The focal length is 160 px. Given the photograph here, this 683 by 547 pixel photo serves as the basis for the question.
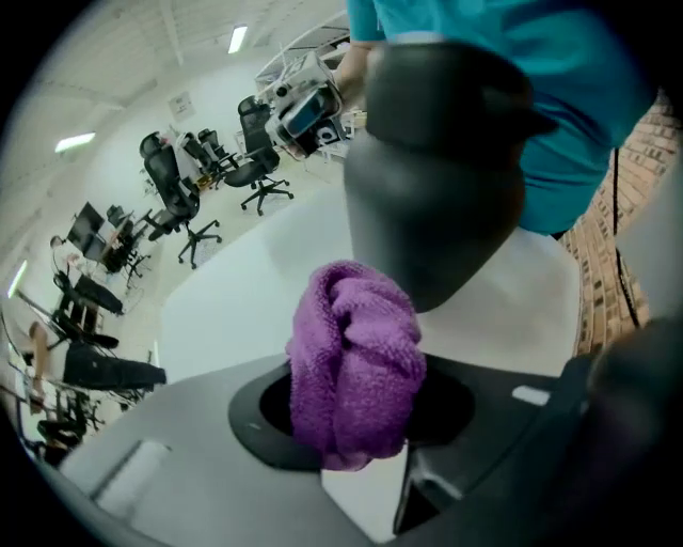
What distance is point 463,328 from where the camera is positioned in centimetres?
17.5

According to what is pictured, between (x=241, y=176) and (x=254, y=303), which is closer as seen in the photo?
(x=254, y=303)

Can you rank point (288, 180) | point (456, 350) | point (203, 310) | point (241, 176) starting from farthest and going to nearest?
point (288, 180) > point (241, 176) > point (203, 310) > point (456, 350)

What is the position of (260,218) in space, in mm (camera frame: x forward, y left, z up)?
(1657, 945, 596)

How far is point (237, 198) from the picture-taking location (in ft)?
6.65

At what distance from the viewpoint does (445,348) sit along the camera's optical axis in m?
0.17

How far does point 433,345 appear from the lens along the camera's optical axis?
0.17m

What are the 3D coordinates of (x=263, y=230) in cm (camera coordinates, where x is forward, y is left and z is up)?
(31.7, 17.3, 8.7)

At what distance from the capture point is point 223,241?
1.54 meters

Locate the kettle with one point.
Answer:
[439,183]

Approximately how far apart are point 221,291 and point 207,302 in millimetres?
35

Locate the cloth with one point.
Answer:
(359, 359)

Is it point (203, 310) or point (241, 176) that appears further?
point (241, 176)

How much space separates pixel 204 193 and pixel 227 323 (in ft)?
12.59

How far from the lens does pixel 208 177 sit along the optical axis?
253.2 cm

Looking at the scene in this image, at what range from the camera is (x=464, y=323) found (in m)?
0.18

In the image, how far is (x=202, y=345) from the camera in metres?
0.20

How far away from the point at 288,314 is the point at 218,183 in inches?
154.42

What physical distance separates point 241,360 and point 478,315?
1.092ft
